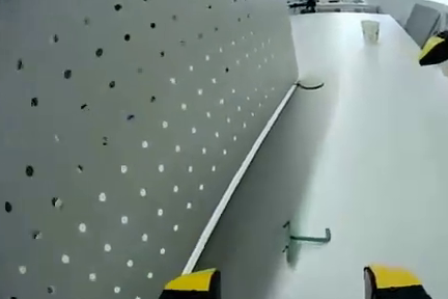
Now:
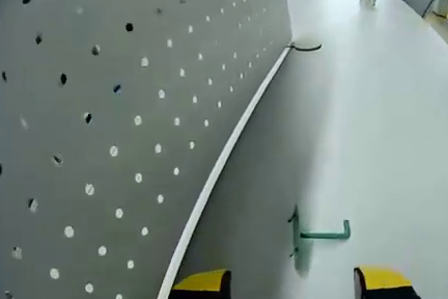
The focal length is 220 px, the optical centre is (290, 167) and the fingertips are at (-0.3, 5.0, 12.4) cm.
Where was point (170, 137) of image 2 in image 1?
[171, 160]
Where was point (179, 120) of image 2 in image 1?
[180, 148]
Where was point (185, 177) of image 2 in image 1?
[183, 195]
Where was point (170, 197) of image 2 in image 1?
[168, 212]
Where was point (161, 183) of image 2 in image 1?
[161, 198]
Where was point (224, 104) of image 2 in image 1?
[222, 136]
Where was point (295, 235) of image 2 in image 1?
[287, 238]
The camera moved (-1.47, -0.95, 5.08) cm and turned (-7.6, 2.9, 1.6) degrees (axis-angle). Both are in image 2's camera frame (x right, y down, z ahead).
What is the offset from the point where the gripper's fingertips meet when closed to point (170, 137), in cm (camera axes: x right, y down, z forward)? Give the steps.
Same point in image 1: (171, 160)
Lens distortion: too large to triangulate
Depth ≈ 13.6 cm
Right of the camera ≈ -8.3 cm
Down from the camera ≈ -2.1 cm
From the fingertips = (right, down, depth) − fingertips = (-8.3, -2.1, 13.6) − (-0.3, 5.0, 12.4) = (-8.0, -7.1, 1.2) cm
Is that point where the fingertips would close? no
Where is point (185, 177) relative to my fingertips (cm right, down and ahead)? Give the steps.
Same point in image 1: (183, 195)
Lens distortion: too large to triangulate
Depth ≈ 15.8 cm
Right of the camera ≈ -8.2 cm
Down from the camera ≈ 0.7 cm
From the fingertips = (right, down, depth) − fingertips = (-8.2, 0.7, 15.8) − (-0.3, 5.0, 12.4) = (-7.9, -4.3, 3.4) cm
Is that point where the fingertips would close? no
